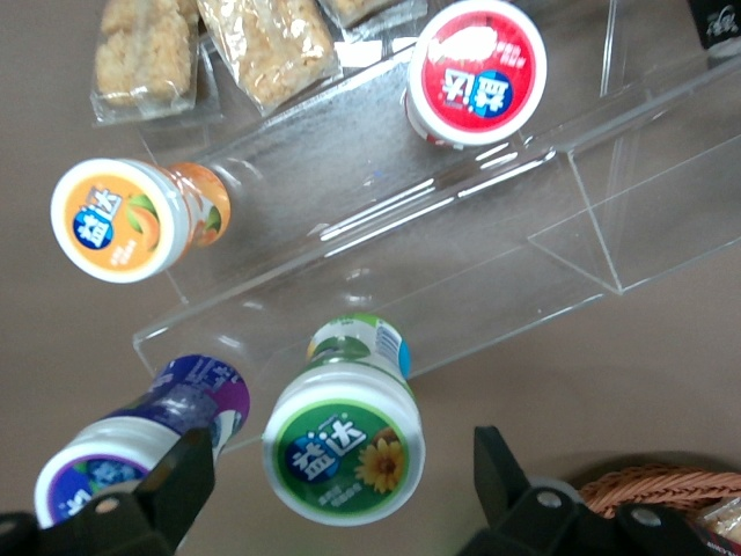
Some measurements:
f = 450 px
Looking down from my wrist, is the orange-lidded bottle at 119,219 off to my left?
yep
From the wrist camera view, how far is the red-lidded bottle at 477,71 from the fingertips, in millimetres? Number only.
146
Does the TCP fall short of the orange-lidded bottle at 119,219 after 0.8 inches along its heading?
yep
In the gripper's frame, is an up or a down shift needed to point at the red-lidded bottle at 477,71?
up
